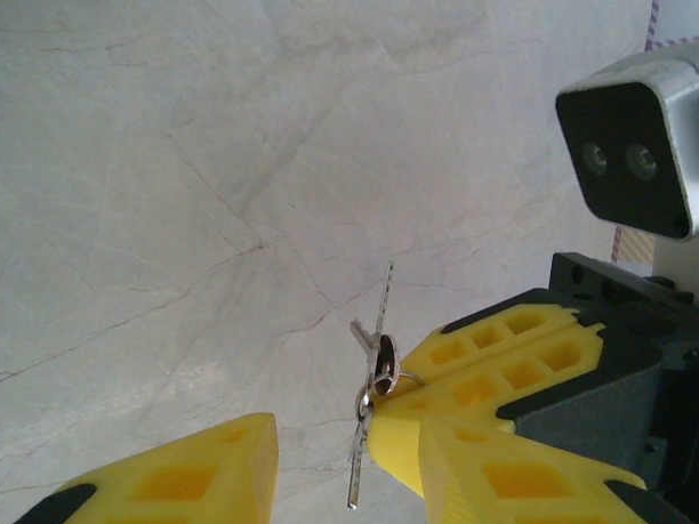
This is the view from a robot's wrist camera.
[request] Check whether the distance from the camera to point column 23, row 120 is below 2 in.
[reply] no
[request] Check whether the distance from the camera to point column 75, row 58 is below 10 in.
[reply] yes
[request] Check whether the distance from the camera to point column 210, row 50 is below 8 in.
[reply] yes
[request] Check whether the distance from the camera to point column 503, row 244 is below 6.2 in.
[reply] no
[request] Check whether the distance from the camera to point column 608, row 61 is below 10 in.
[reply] no
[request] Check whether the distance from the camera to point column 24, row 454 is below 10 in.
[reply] yes
